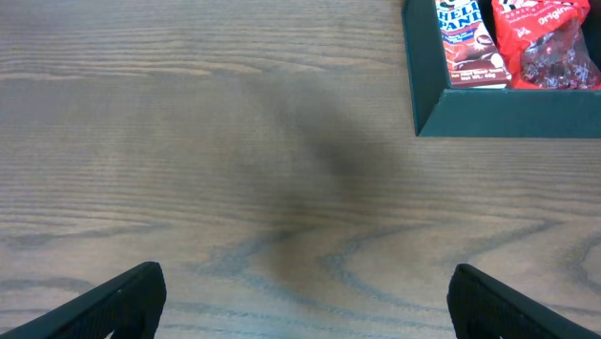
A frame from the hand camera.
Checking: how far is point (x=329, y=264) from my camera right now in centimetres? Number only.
27.6

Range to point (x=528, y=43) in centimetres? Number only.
31.0

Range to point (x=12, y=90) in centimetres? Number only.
37.5

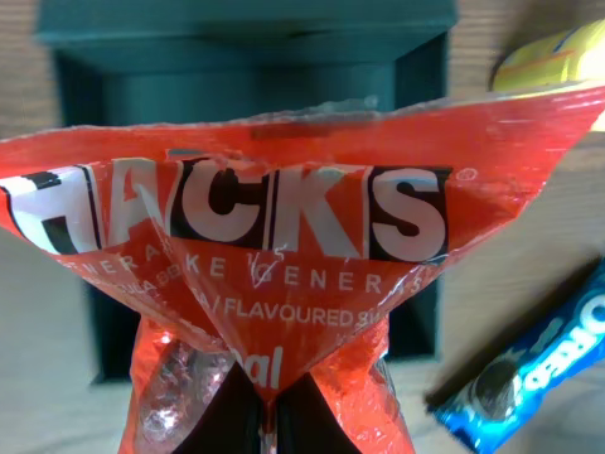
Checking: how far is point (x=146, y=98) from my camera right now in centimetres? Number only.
26.1

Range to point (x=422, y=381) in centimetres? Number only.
33.3

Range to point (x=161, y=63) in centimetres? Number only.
23.6

